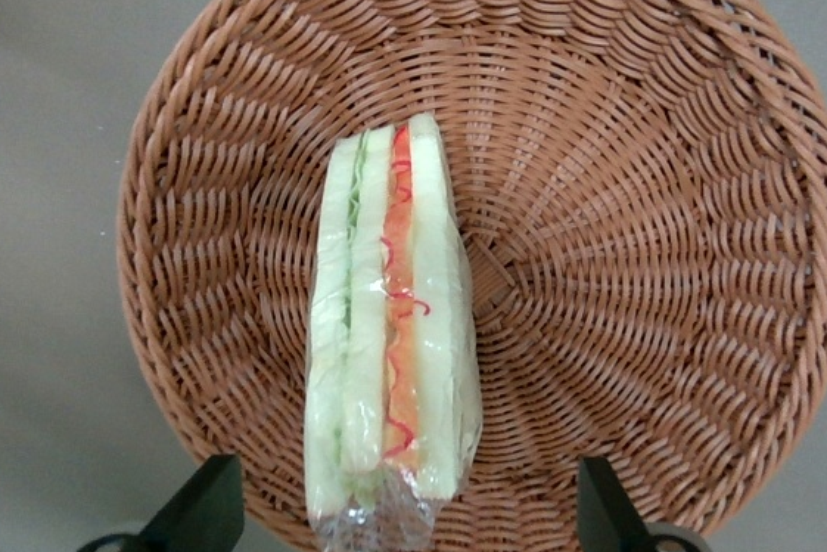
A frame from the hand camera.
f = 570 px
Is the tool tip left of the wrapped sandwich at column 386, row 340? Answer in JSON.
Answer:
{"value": false}
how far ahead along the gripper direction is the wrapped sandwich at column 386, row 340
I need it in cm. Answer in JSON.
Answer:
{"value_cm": 2.8}
